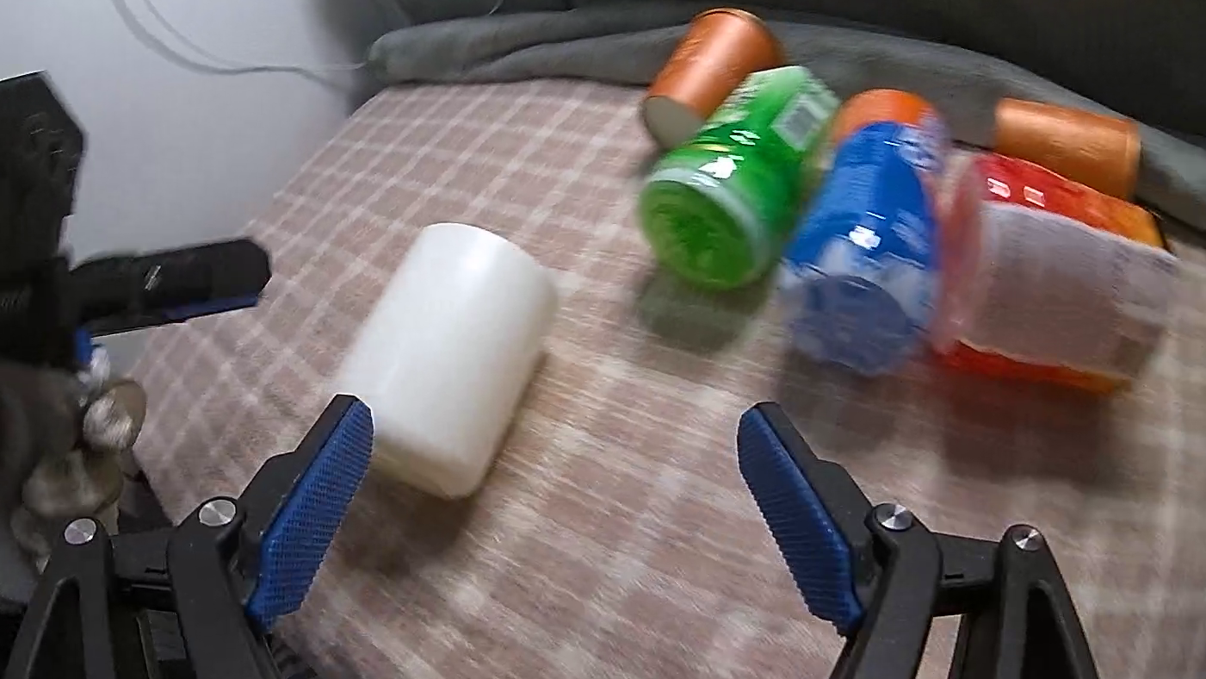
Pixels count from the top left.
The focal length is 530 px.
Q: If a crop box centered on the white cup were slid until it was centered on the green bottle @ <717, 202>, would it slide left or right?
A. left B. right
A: B
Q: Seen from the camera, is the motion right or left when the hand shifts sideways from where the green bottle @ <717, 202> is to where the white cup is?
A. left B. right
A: A
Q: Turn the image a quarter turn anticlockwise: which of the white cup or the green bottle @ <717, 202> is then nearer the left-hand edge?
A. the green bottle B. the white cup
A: A
